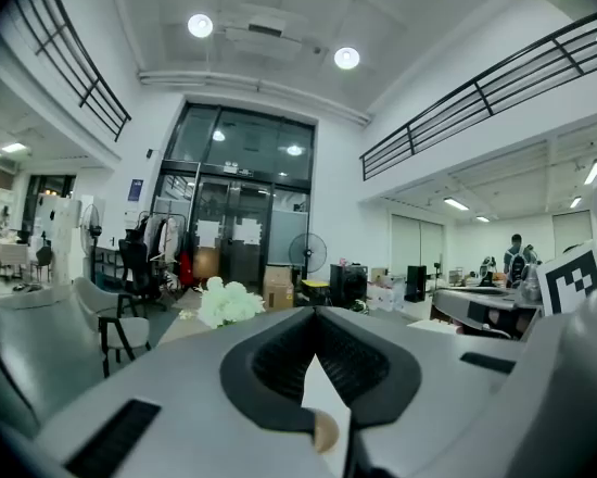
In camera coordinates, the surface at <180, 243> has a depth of 3.117 meters.
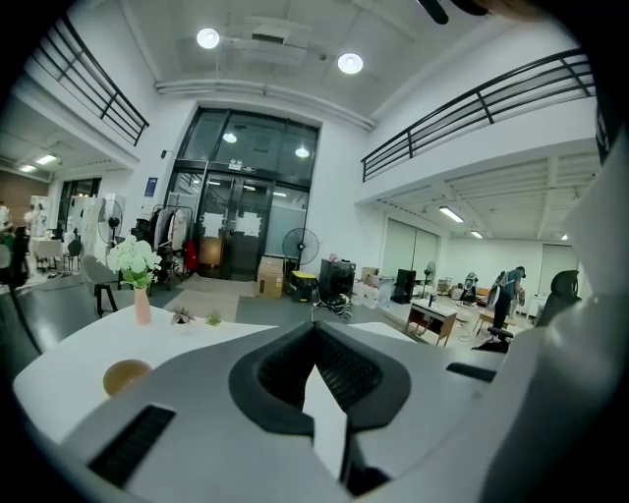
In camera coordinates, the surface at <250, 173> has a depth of 3.310 meters.
